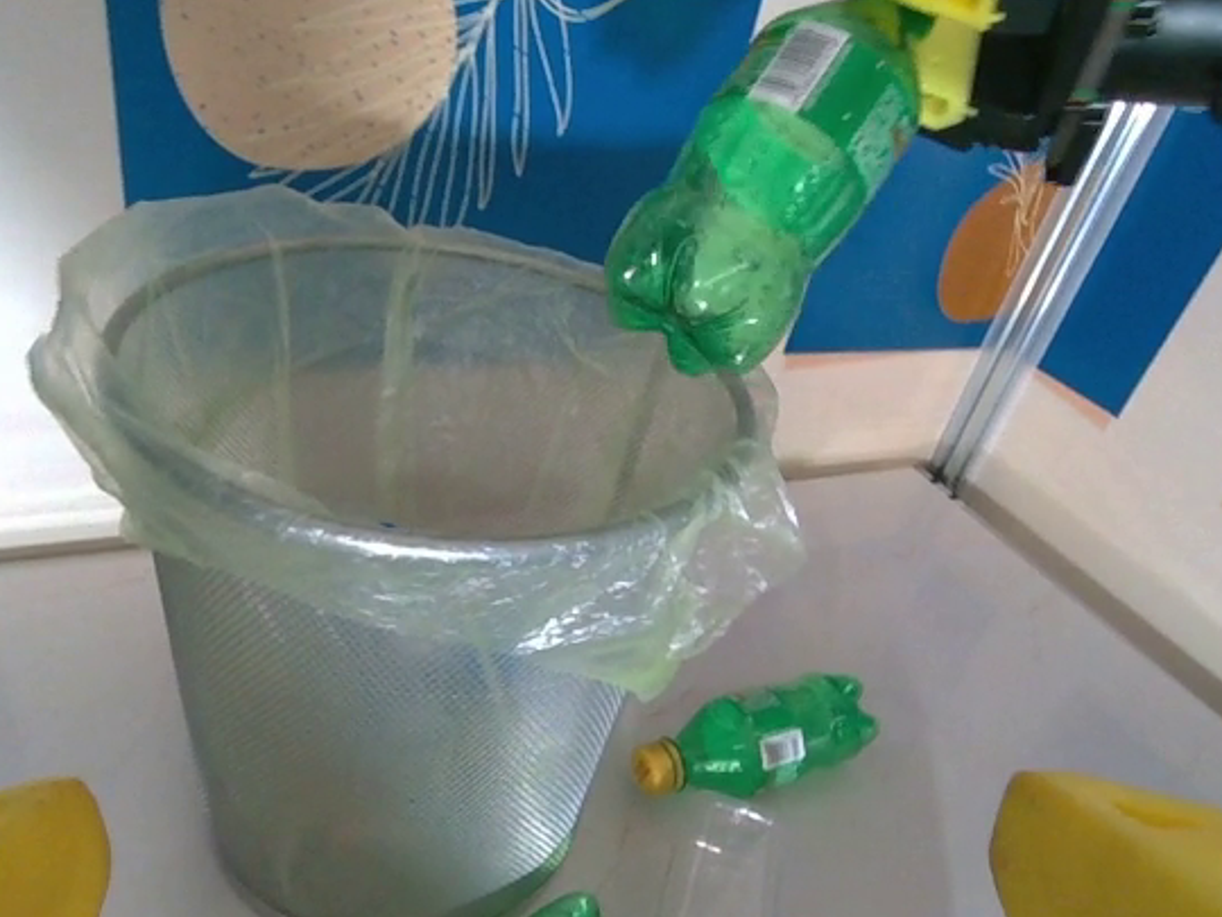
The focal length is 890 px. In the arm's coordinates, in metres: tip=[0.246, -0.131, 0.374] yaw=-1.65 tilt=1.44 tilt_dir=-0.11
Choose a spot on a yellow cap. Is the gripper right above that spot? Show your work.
Yellow cap: pixel (655, 761)
Spot straight below the gripper: below the image
Offset right in the image ≈ 0.122 m
Offset up in the image ≈ 0.287 m
Image right, in the arm's axes = (cos(yaw), sin(yaw)) = (cos(-1.65), sin(-1.65)) = (-0.079, -0.997)
Image up, in the arm's axes = (-sin(yaw), cos(yaw)) = (0.997, -0.079)
Move = offset right * image right + offset up * image up = 0.122 * (-0.079, -0.997) + 0.287 * (0.997, -0.079) = (0.277, -0.144) m
Target = tip + move = (0.246, -0.131) + (0.277, -0.144) = (0.523, -0.275) m
Length of the move = sqrt(0.277^2 + (-0.144)^2) = 0.312 m
Lined up (within 0.02 m)? 0.312 >= 0.02, so no
